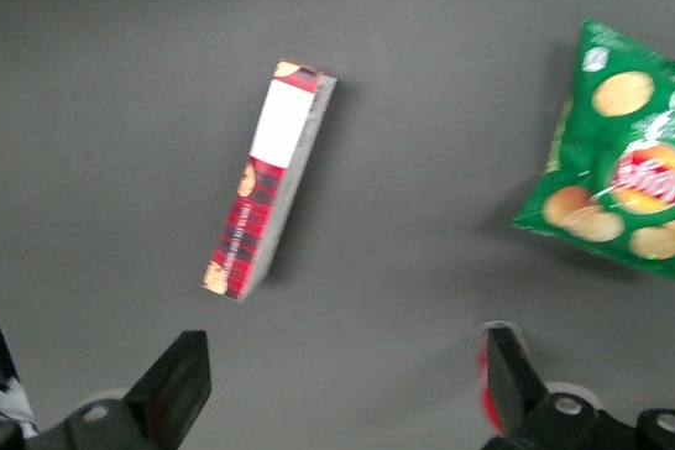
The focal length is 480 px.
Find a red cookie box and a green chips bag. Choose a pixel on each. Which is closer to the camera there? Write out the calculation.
Red cookie box: pixel (271, 178), depth ≈ 43.8 cm
Green chips bag: pixel (628, 171), depth ≈ 38.9 cm
Compare the depths: 38.9 < 43.8
Answer: green chips bag
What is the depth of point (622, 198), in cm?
39.3
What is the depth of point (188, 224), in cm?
54.0
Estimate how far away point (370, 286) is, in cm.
52.1
